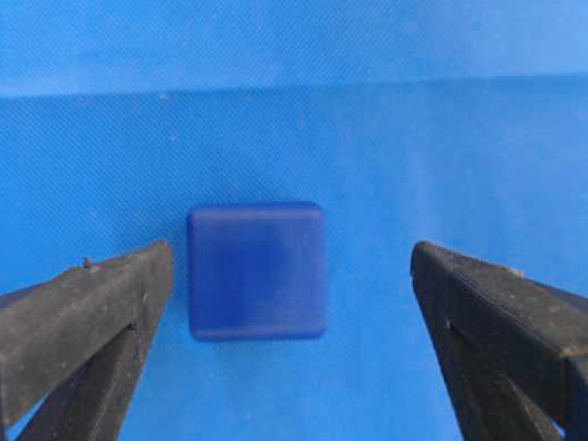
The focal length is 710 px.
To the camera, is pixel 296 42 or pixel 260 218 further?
pixel 296 42

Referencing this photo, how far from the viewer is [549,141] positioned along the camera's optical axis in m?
0.250

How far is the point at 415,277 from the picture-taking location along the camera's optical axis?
0.164 metres

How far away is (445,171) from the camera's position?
24.8cm

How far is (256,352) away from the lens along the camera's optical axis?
24.5cm

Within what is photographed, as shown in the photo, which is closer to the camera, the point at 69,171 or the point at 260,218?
the point at 260,218

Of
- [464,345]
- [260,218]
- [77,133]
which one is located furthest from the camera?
[77,133]

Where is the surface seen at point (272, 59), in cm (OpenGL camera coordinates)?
(-0.7, 5.5, -24.4)

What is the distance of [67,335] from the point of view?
10.8 cm

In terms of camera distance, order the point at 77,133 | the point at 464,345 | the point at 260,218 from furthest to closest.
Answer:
the point at 77,133
the point at 260,218
the point at 464,345

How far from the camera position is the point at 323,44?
24.5 cm

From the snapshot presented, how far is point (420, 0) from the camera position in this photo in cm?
24.7

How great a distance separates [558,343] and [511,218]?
159 millimetres

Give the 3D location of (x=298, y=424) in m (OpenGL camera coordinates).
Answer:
(0.002, -0.071, -0.246)

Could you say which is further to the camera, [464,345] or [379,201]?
[379,201]

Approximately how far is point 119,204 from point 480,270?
5.64 inches

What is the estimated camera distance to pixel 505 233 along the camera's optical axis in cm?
25.0

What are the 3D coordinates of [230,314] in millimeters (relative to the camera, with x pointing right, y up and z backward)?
(-18, -27, -205)

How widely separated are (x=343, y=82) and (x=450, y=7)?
0.045m

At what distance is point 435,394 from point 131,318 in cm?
14.4

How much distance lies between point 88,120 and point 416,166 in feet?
0.373

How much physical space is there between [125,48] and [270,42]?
49mm

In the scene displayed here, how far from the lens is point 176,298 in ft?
0.793
